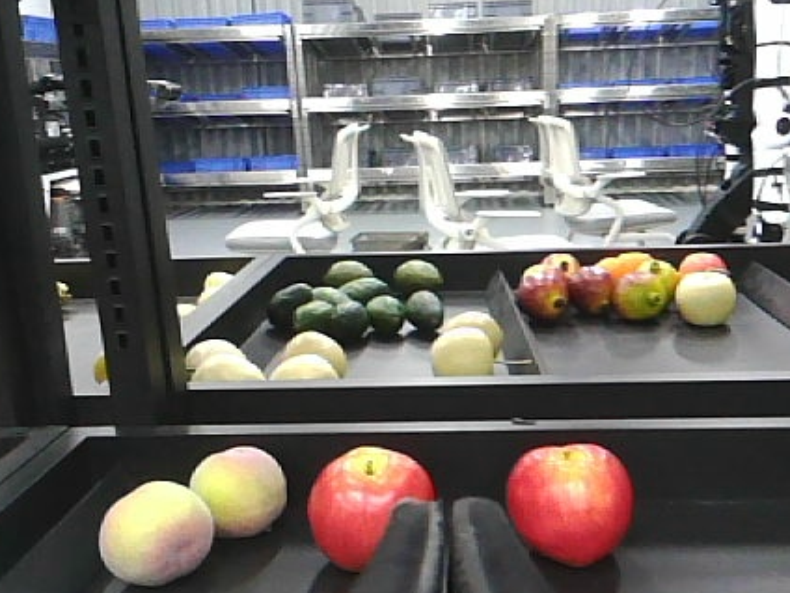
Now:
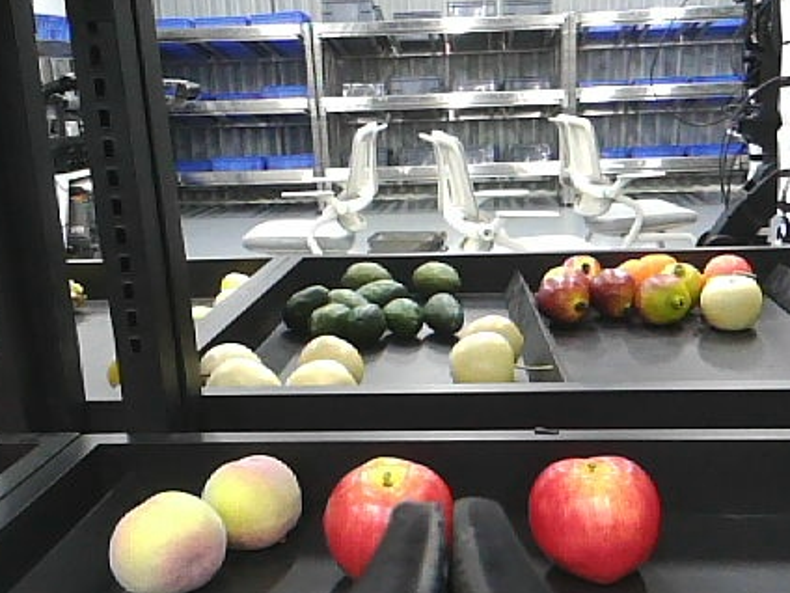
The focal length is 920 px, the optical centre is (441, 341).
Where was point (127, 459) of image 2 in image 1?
[115, 451]
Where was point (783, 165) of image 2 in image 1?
[758, 165]
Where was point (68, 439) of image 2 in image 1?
[56, 432]
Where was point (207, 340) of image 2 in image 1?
[192, 336]
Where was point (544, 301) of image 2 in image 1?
[524, 298]
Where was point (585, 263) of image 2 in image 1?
[564, 261]
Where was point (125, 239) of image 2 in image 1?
[112, 237]
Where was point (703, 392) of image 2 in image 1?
[676, 384]
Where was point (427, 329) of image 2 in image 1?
[409, 325]
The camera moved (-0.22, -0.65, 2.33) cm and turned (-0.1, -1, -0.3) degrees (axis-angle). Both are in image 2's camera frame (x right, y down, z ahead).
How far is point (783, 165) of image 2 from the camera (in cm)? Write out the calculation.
In image 1: (758, 165)
Lens distortion: small
Corrected for the turn = (758, 165) rotated by (0.1, 1, 0.3) degrees = (777, 164)
Parallax in x = 777 - 783 = -6 px, too small to triangulate
Depth ≈ 222.2 cm
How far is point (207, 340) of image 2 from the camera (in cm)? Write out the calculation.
In image 1: (192, 336)
Lens distortion: small
Corrected for the turn = (192, 336) rotated by (0.1, 1, 0.3) degrees = (209, 333)
Parallax in y = 333 - 340 = -7 px, too small to triangulate
Depth ≈ 112.2 cm
